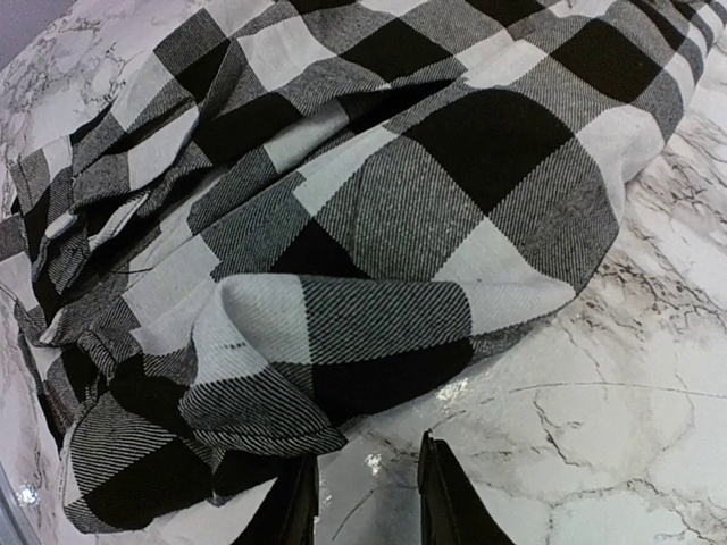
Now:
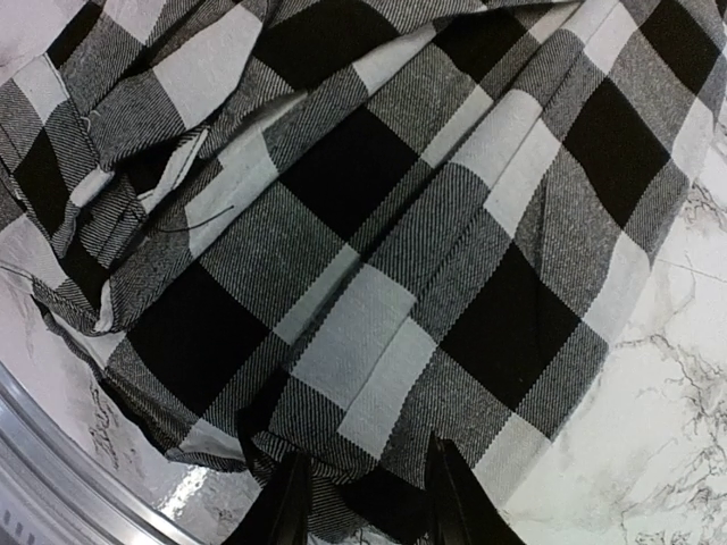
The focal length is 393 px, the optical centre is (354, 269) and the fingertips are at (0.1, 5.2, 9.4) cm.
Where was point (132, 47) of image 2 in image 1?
[117, 132]
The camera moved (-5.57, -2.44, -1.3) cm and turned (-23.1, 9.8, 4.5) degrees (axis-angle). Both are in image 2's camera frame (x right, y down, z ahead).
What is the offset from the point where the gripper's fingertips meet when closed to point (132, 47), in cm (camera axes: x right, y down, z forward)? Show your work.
Same point in image 1: (117, 132)
Lens distortion: too large to triangulate
Depth by eye ≈ 10.8 cm
Right of the camera ≈ -7.9 cm
Down from the camera ≈ -7.9 cm
Offset = (right, down, depth) - fingertips = (-7.9, -7.9, 10.8) - (0.1, 5.2, 9.4) = (-8.0, -13.1, 1.4) cm
If I closed now, would that point be between the fingertips? no
